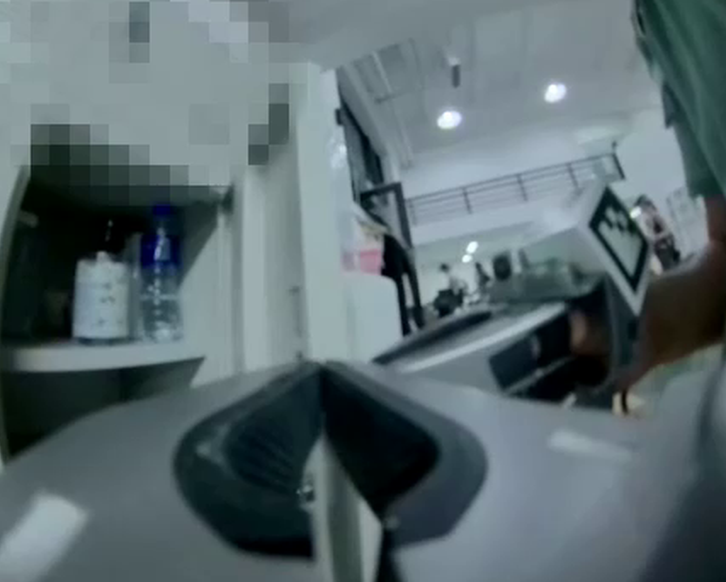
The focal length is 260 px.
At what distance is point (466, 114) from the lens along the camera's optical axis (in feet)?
15.866

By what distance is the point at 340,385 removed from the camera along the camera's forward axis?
106 mm

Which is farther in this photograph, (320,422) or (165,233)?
(165,233)

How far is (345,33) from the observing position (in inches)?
37.86

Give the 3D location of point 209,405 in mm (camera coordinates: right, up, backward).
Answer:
(-41, -34, -63)

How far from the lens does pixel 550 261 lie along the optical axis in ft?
0.483

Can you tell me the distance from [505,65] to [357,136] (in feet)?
10.799

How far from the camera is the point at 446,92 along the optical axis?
414.8 centimetres

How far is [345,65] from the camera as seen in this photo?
2.972 metres

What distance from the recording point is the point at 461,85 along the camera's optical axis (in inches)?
156.81

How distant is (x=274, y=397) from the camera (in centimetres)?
7.8

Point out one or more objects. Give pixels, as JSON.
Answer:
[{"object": "water bottle", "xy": [162, 276]}]

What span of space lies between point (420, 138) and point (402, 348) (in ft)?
21.980

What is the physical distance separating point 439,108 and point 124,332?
6.135 meters

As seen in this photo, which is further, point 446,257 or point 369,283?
point 446,257

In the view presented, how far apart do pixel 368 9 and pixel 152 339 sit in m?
1.767

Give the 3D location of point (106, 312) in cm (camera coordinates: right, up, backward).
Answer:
(-29.5, -4.1, -21.6)

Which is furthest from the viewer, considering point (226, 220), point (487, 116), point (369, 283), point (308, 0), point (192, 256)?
point (487, 116)
